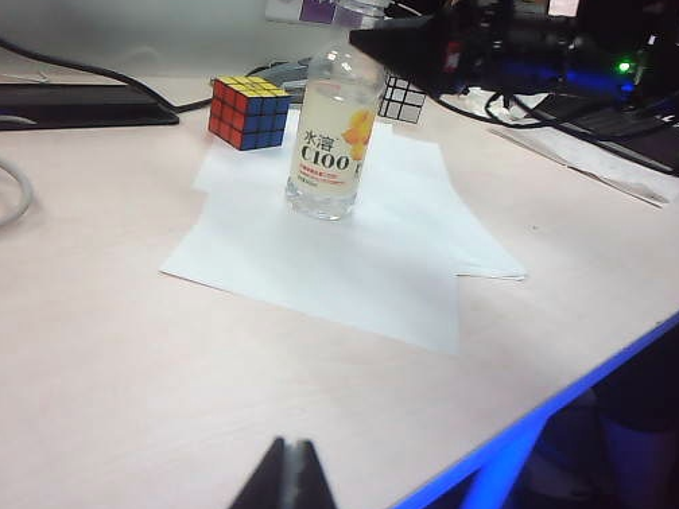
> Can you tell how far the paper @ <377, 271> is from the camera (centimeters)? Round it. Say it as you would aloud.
Forty-eight centimetres
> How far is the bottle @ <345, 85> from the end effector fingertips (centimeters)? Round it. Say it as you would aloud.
Forty centimetres
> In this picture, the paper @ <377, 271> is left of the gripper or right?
Right
